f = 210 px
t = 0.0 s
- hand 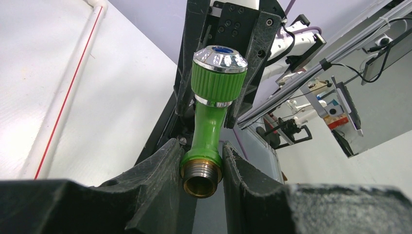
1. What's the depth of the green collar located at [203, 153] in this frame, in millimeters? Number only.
114
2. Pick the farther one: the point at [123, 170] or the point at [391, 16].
point at [391, 16]
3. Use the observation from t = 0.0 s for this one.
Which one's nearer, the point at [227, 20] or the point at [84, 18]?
point at [227, 20]
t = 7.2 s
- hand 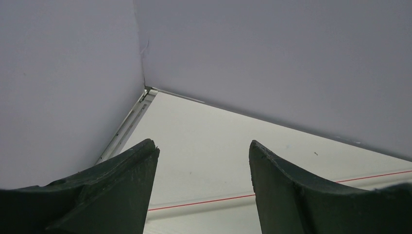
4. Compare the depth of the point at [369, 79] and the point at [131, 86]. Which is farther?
point at [131, 86]
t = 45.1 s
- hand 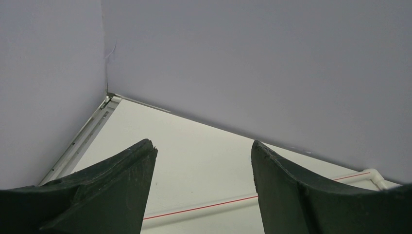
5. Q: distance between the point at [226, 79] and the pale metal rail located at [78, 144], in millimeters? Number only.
425
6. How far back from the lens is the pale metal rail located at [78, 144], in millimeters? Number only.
541
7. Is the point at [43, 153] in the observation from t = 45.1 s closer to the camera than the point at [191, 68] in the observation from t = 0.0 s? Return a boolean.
False
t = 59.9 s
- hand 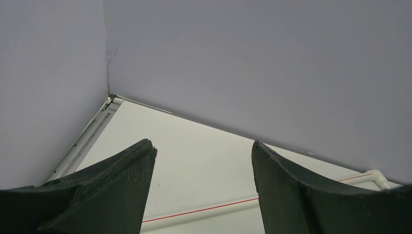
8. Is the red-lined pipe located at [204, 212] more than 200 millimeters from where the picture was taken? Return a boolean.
True
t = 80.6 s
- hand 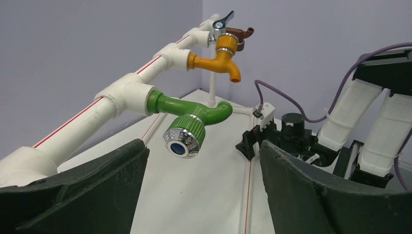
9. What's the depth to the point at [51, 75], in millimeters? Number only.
564
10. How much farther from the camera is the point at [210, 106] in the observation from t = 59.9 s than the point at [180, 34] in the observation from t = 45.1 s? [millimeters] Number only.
144
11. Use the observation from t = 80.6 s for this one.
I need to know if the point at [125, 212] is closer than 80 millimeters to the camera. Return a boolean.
False
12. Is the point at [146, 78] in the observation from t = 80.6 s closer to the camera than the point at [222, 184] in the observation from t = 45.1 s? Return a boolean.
True
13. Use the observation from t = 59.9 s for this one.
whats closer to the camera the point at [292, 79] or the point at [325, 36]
point at [325, 36]
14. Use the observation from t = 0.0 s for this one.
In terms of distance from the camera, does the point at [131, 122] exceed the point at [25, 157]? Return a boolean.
True
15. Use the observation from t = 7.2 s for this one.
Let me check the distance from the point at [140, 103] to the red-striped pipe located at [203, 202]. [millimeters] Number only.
381
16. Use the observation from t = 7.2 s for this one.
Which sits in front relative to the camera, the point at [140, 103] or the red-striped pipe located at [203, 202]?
red-striped pipe located at [203, 202]
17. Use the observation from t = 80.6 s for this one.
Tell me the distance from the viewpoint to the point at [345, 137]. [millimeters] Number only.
455
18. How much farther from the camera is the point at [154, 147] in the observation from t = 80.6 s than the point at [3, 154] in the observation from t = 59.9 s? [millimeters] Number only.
393
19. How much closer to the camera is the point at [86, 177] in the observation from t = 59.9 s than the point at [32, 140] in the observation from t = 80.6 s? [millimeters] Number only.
503
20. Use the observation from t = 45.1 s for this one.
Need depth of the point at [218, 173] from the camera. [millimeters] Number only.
576
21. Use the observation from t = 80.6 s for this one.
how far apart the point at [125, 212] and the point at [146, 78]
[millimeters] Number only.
212
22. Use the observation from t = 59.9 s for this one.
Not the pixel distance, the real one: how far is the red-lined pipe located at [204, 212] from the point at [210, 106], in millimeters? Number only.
304
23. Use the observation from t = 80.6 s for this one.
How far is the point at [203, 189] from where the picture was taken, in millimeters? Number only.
595
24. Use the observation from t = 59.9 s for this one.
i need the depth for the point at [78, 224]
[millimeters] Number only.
66
